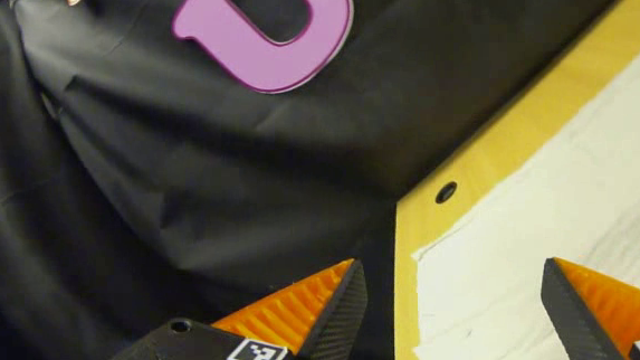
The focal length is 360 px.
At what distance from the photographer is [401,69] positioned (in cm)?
60.6

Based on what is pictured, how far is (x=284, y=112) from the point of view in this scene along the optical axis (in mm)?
657

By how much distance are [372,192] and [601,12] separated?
2.285ft

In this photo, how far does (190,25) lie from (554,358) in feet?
2.449

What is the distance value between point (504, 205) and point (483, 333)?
0.689 ft

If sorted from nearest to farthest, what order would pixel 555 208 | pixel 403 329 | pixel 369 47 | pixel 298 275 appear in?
pixel 555 208 → pixel 403 329 → pixel 369 47 → pixel 298 275

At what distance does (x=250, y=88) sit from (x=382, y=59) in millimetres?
251

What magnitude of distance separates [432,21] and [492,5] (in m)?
0.125

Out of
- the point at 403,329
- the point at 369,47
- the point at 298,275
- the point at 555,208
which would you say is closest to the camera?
the point at 555,208

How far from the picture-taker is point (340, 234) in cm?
78.1

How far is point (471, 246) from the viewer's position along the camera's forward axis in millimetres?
443

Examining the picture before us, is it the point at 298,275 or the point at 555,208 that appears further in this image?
the point at 298,275

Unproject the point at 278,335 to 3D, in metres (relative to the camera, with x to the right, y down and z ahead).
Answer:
(-0.017, 0.054, 0.101)

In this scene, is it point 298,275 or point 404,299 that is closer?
point 404,299

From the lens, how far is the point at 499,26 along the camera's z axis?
1.798 ft

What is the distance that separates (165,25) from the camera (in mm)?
598

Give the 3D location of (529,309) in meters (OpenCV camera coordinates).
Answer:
(0.177, 0.148, 0.273)

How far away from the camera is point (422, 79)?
61.5 cm

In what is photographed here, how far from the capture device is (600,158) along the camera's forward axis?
300 mm

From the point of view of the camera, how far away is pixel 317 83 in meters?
0.626

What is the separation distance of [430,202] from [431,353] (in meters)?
0.392

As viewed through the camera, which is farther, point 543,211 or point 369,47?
point 369,47

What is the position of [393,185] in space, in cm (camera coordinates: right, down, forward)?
(15.4, 1.3, 74.3)
